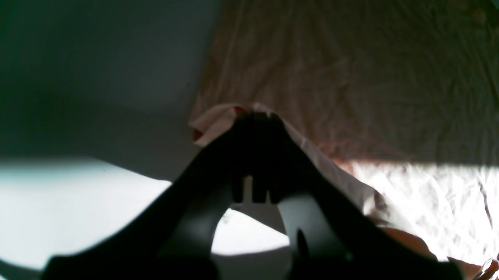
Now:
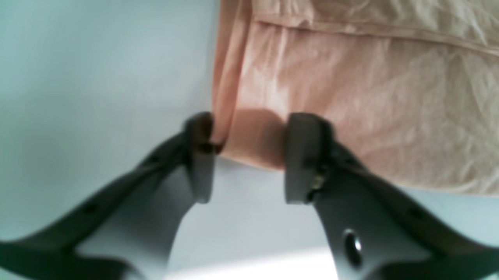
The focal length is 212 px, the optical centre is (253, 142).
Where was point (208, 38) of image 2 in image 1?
[204, 37]
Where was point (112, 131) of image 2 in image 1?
[139, 69]
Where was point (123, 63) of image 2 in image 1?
[154, 37]
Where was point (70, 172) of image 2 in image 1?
[107, 86]
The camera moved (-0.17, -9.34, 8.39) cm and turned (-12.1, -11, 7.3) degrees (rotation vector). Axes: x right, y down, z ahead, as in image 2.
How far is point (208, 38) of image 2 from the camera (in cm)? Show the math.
Match in image 1: (204, 37)
Lens distortion: small
Without the rotation = (204, 37) rotated by (12.1, 11, -7.3) degrees = (225, -16)
Shift in y = -16 − 38 = -54 px
Pixels from centre = -16 − 142 = -158 px
Depth = (focal length × move down − pixels from centre × move ahead) / shift = (212 × (-9.34) − (-158) × 8.39) / (-54) = (-1980.08 − (-1325.62)) / (-54) = -654.46 / (-54) = 12.1 cm
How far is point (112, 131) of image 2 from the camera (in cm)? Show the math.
Match in image 1: (139, 69)
Lens distortion: small
Without the rotation = (139, 69) rotated by (12.1, 11, -7.3) degrees = (169, 37)
Shift in y = 37 − 131 = -94 px
Pixels from centre = 37 − 142 = -105 px
Depth = (focal length × move down − pixels from centre × move ahead) / shift = (212 × (-9.34) − (-105) × 8.39) / (-94) = (-1980.08 − (-880.95)) / (-94) = -1099.13 / (-94) = 11.7 cm
